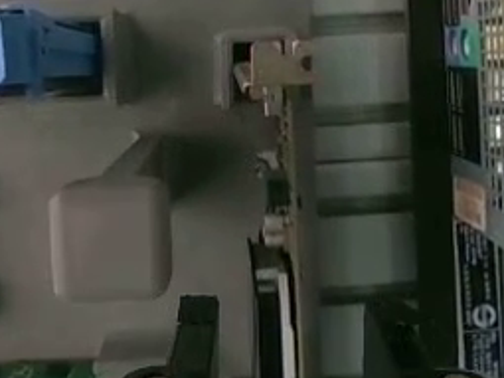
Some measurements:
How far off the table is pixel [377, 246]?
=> 0.0 centimetres
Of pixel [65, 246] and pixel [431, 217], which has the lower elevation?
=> pixel [431, 217]
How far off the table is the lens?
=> 34.0 centimetres
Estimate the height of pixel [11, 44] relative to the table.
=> 16.3 centimetres
